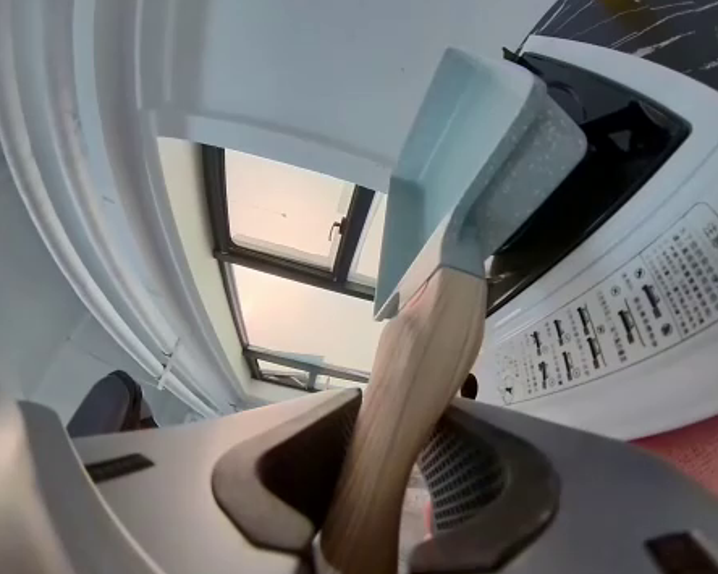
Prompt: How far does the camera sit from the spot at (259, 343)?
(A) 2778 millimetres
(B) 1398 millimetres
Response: A

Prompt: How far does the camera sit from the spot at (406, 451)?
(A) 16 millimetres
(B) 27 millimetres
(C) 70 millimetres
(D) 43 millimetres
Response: C

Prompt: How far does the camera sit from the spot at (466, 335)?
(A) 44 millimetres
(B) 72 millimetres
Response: B

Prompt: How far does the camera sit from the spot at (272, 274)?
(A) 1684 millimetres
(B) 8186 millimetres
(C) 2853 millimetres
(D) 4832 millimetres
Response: A

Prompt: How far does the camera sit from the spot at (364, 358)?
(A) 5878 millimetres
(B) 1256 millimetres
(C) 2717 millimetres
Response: C

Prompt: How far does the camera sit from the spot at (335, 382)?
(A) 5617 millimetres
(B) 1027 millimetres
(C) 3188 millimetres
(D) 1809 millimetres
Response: C

